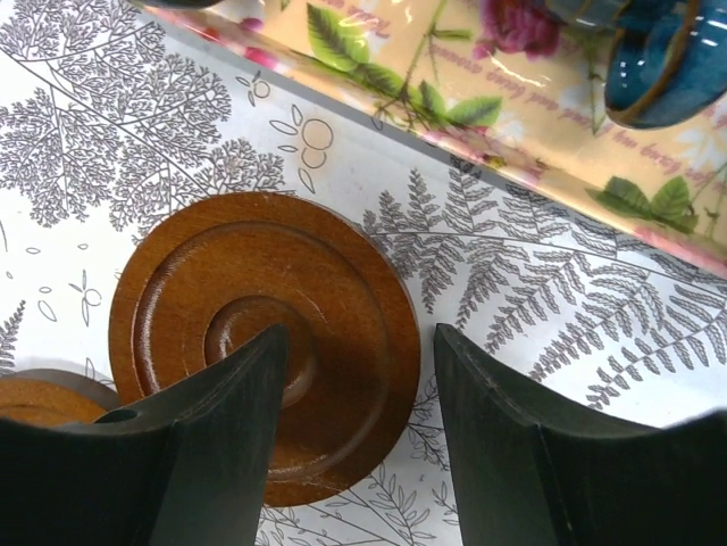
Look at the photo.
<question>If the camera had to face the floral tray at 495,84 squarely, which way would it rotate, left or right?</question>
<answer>right</answer>
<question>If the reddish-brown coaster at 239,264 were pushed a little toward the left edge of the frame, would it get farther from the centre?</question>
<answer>yes</answer>
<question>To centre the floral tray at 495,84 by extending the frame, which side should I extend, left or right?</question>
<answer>right</answer>
